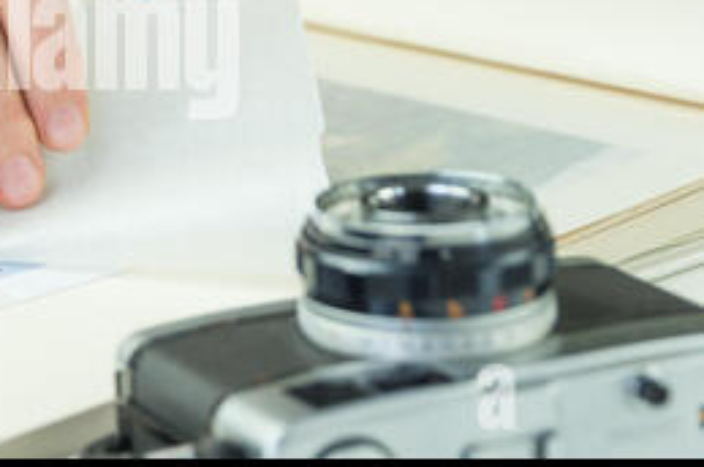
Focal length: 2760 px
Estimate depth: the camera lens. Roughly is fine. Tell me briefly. Roughly 57 centimetres.
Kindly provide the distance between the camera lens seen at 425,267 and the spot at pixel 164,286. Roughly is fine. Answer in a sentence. I get 12 centimetres.
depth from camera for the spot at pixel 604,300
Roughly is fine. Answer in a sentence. The camera is 59 centimetres from the spot at pixel 604,300.
